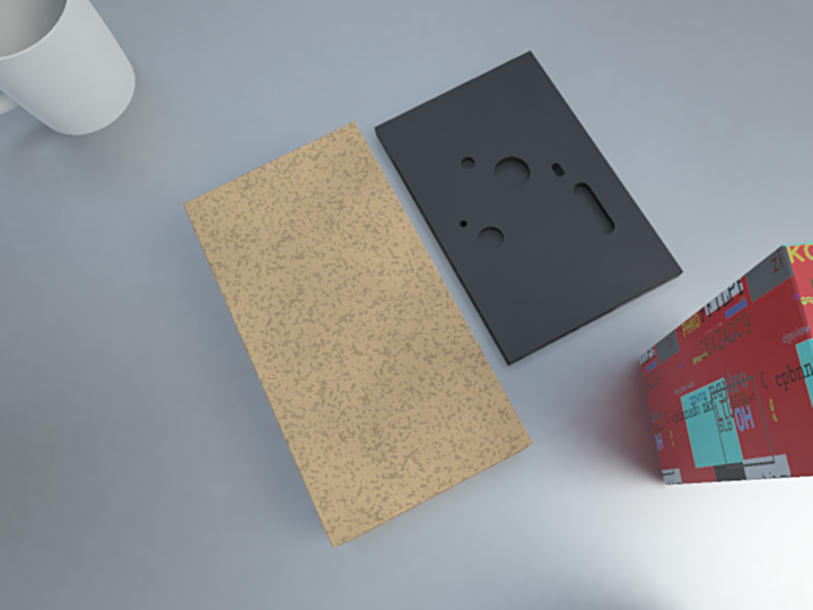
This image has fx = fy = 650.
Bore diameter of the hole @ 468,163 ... 9 millimetres
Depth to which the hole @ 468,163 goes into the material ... 4 millimetres
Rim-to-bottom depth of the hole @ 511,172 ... 6 millimetres
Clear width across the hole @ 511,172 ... 22 millimetres
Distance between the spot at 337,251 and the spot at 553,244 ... 129 millimetres
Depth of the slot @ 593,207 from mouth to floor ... 6 millimetres
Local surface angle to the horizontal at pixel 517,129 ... 0 degrees
